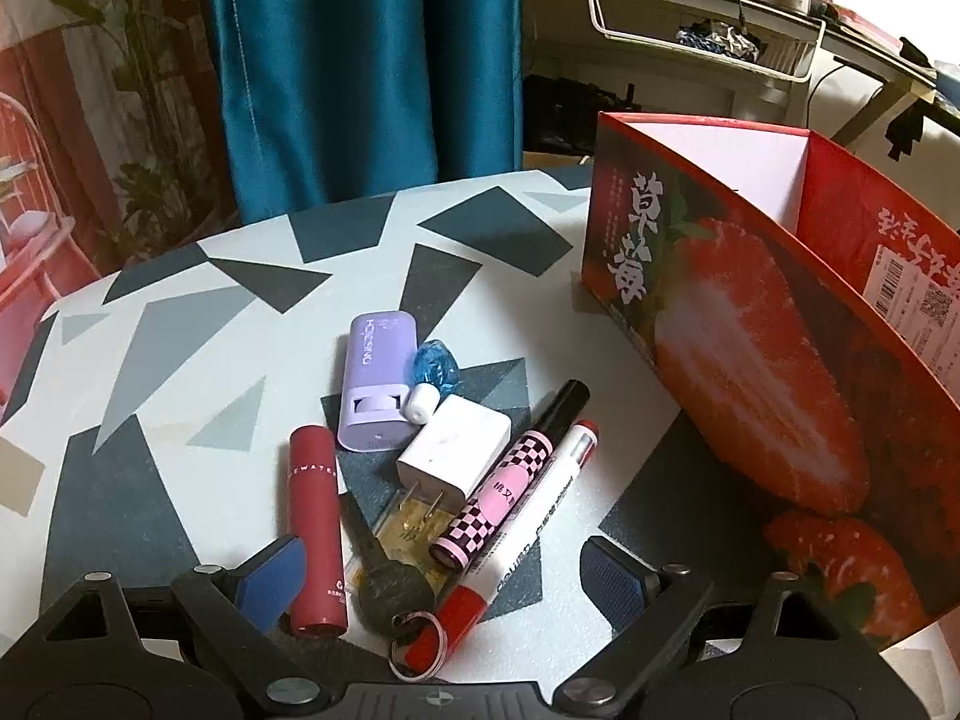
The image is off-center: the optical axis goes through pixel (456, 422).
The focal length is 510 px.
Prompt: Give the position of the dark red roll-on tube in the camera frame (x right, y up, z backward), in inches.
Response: (-2.0, -2.9, -7.3)

